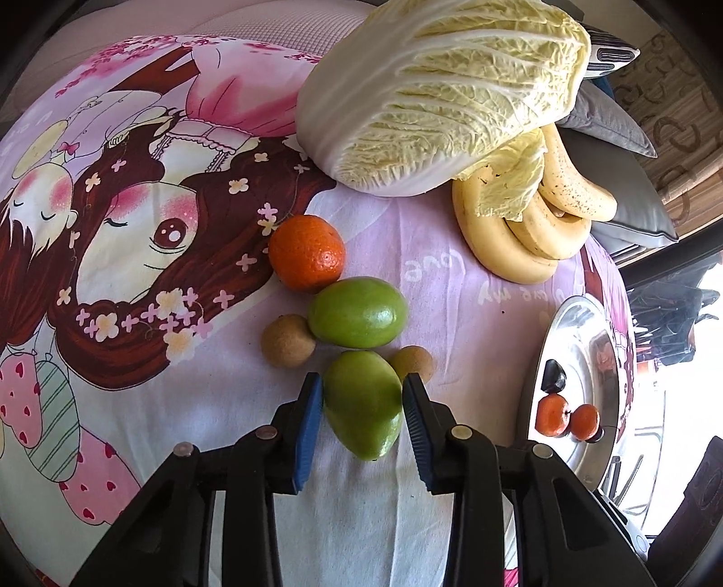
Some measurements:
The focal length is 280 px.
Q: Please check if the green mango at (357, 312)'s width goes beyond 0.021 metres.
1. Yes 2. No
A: 1. Yes
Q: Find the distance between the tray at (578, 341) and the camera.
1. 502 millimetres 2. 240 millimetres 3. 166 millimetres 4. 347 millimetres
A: 2. 240 millimetres
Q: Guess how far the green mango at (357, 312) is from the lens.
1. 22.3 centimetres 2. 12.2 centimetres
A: 2. 12.2 centimetres
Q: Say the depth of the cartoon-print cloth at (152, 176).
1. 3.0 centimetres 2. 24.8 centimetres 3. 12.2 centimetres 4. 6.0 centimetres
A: 3. 12.2 centimetres
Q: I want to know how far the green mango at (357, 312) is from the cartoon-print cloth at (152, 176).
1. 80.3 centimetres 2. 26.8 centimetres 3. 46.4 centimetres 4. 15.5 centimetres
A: 4. 15.5 centimetres
